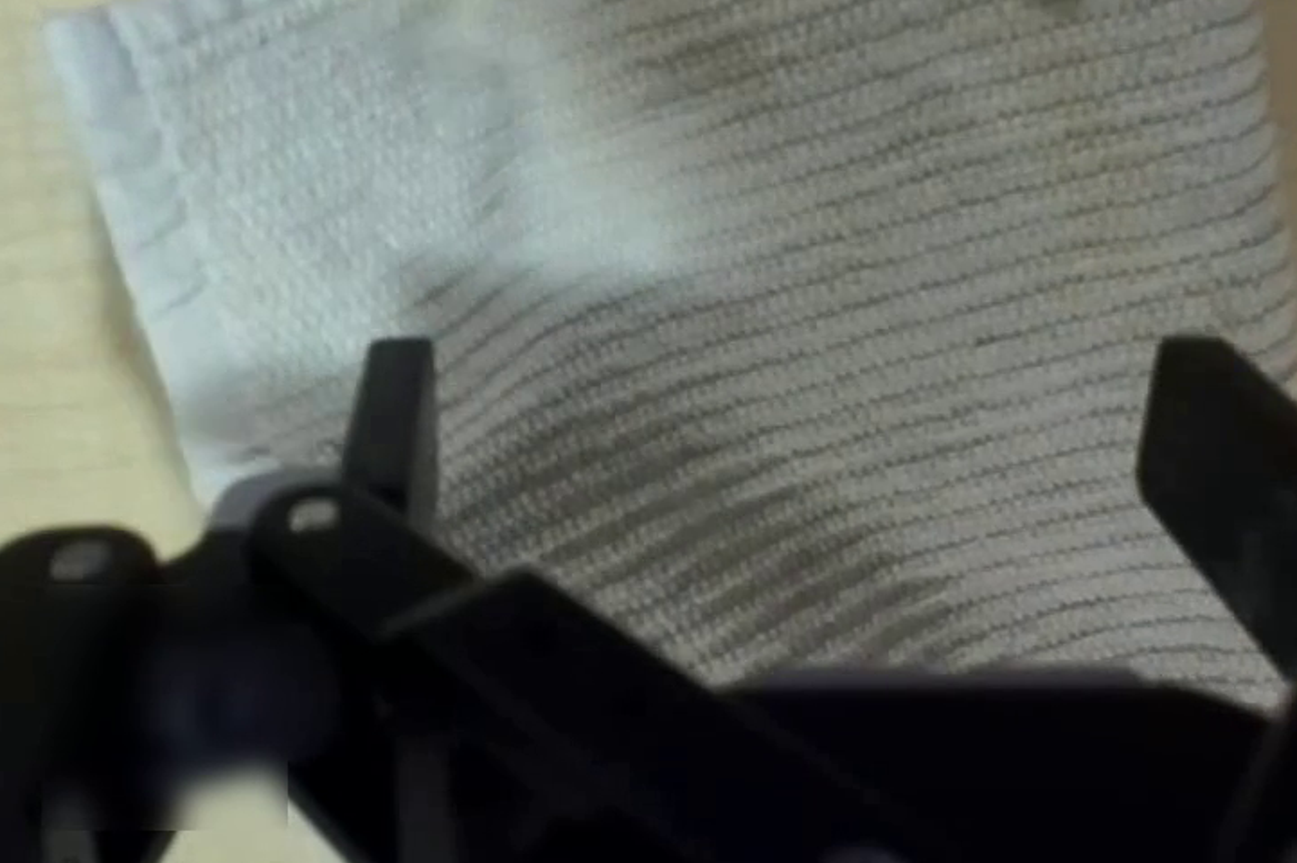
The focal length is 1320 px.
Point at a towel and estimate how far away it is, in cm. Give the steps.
Location: (747, 119)
Edge pixels: (190, 464), (1272, 147)
Size in pixels = √((1272 - 190)² + (464 - 147)²) = 1127 px
Actual size ≈ 19.7 cm
Distance from the camera = focal length · actual size / size in pixels = 1320 · 19.7 / 1127 = 23.1 cm
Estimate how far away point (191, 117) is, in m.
0.23
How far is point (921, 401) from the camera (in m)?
0.23
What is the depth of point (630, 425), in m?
0.23
